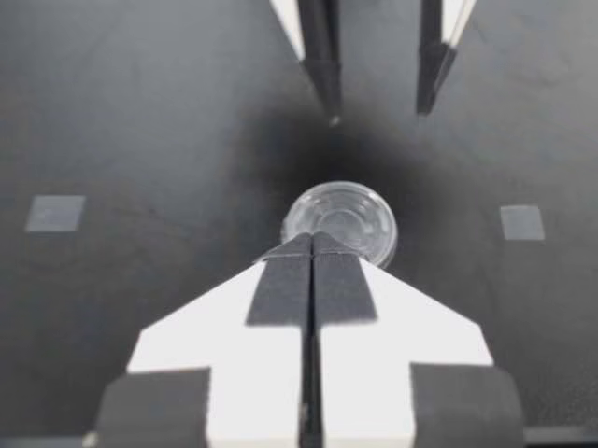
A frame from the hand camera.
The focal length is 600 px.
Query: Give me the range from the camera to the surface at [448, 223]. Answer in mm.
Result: Approx. 274 mm.
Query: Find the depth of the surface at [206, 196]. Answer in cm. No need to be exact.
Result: Approx. 28 cm.
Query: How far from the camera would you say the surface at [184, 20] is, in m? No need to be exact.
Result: Approx. 0.34 m.
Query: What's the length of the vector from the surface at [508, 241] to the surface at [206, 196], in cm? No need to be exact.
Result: Approx. 14 cm.
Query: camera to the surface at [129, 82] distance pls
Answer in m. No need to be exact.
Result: Approx. 0.31 m.
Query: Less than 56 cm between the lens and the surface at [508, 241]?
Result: Yes.
